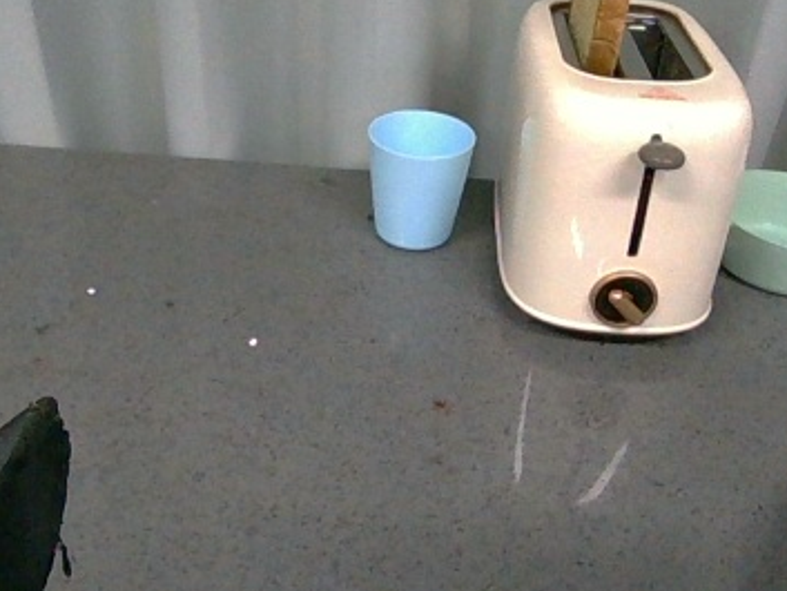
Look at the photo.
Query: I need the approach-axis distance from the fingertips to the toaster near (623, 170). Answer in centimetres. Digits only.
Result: 37.5
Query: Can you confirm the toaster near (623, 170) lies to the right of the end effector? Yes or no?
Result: yes
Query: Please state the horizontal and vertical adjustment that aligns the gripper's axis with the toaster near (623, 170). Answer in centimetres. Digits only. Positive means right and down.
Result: [14.4, 14.4]
